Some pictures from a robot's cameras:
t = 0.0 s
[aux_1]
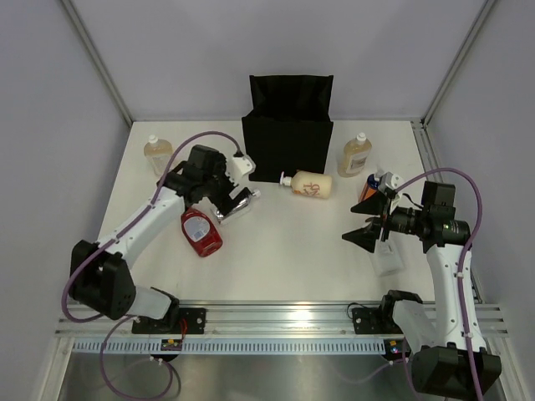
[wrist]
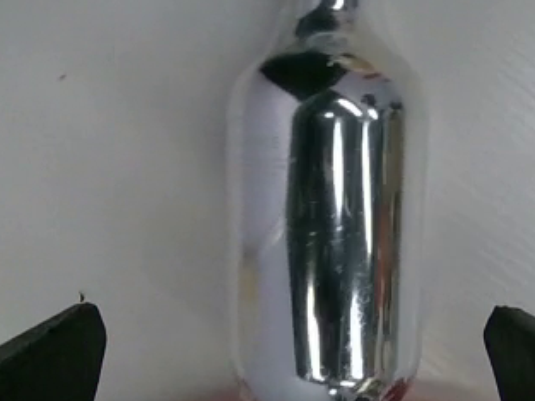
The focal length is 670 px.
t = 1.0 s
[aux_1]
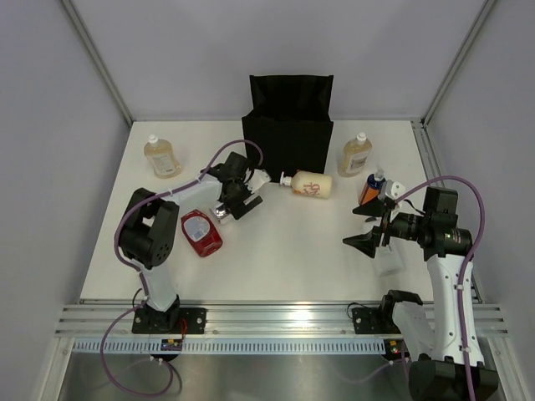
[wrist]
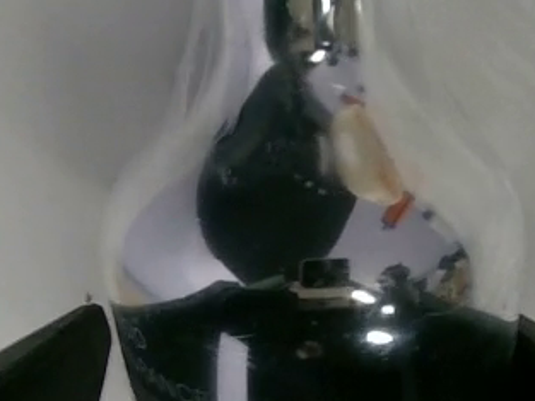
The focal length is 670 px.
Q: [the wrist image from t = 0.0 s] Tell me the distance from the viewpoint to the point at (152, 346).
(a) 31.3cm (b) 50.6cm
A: a
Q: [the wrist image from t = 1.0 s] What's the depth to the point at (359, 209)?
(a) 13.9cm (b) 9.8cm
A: b
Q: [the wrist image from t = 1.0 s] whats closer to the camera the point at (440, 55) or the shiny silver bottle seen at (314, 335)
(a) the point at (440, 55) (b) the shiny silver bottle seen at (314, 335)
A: b
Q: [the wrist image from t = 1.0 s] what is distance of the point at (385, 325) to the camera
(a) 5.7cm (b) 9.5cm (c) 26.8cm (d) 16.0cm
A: b
